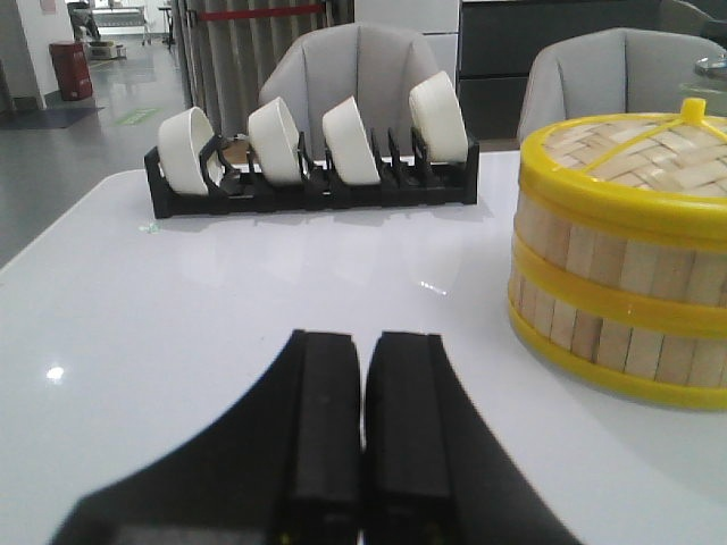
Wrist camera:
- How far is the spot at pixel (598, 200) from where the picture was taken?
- The depth is 33.4 centimeters.
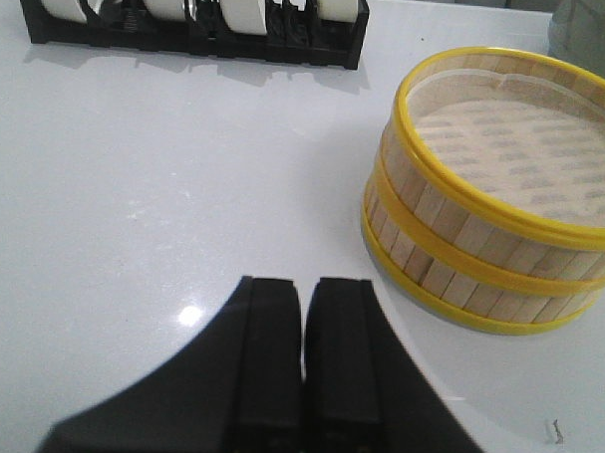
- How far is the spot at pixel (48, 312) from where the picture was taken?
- The depth is 35.9 centimeters.
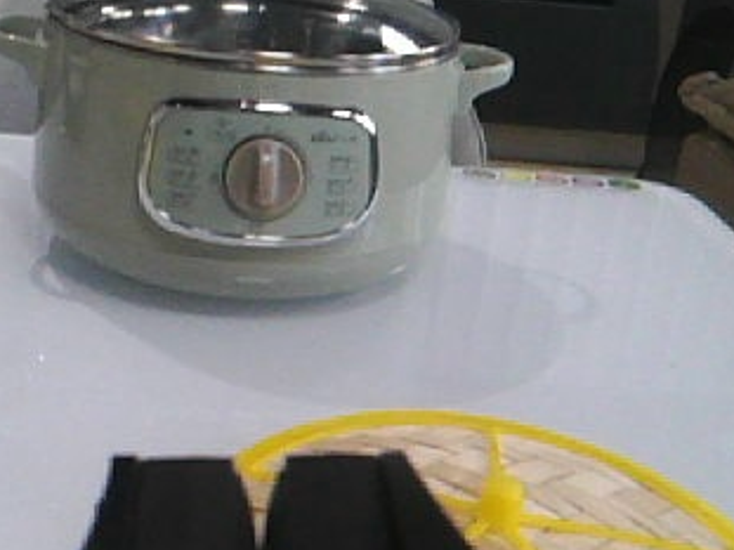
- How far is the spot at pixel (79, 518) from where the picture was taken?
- The depth is 44.1 centimeters.
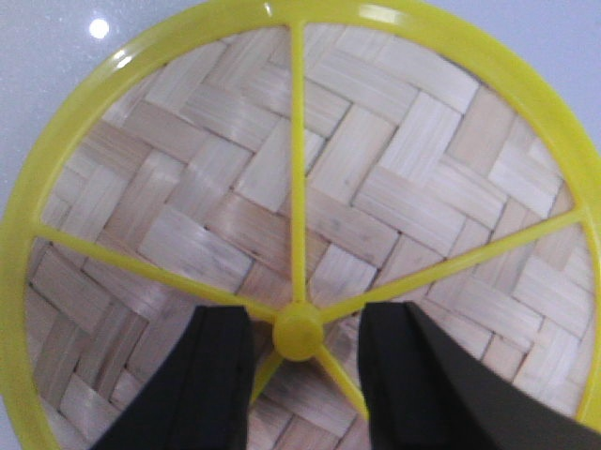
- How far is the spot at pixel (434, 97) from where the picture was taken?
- The depth is 14.9 centimeters.
